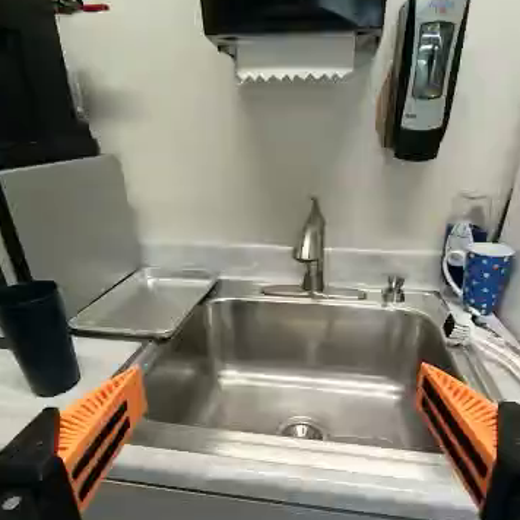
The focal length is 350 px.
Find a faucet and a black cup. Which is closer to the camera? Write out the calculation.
Faucet: at (311, 246), depth ≈ 80.1 cm
Black cup: at (35, 338), depth ≈ 50.0 cm
Comparison: 50.0 < 80.1
Closer: black cup
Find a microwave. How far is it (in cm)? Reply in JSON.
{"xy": [60, 231], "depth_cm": 66.9}
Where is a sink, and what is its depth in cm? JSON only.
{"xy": [235, 396], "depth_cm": 84.3}
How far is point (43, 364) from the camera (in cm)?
52.3
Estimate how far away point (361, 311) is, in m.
0.824
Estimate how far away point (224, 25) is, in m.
0.574
